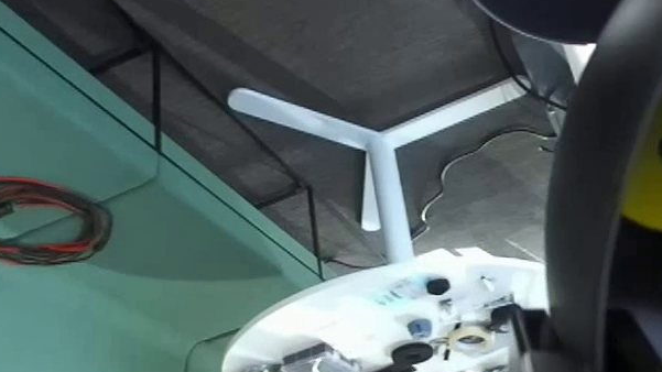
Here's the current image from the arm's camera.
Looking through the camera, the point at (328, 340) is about 199 cm away.
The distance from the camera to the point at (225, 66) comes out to 218 cm.
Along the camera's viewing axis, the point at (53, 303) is 212 cm out.
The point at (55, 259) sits 206 cm from the camera.
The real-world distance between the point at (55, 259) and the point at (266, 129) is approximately 68 cm.
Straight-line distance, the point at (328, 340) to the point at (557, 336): 188 cm.
